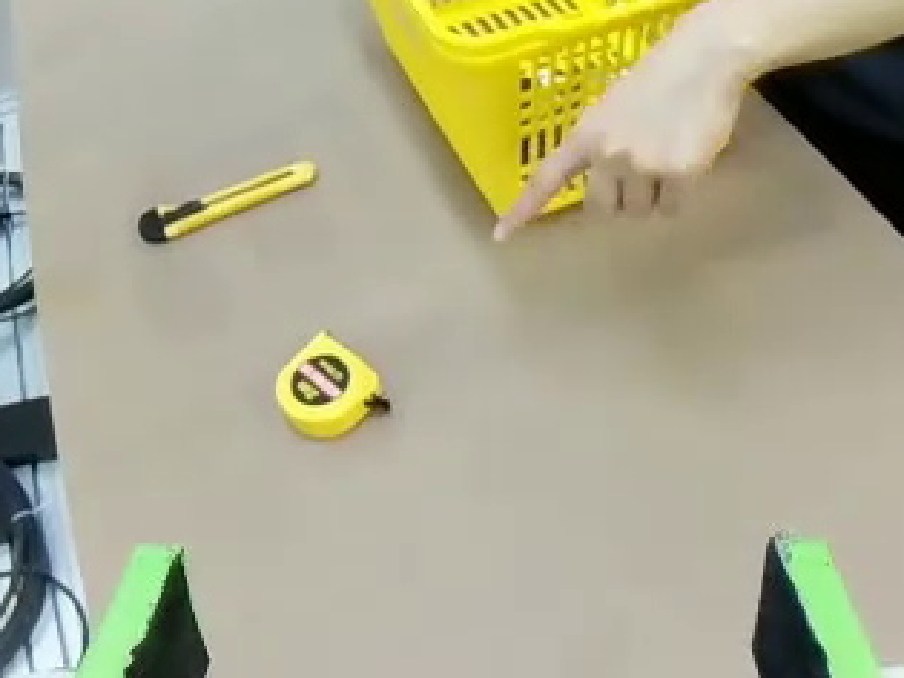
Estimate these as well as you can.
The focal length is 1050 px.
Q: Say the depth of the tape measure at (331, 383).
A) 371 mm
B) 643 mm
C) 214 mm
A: B)
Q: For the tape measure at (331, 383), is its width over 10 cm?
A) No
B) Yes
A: A)
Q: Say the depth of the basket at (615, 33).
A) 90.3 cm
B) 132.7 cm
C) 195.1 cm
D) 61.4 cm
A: D)
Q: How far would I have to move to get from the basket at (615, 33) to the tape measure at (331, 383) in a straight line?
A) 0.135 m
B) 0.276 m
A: B)
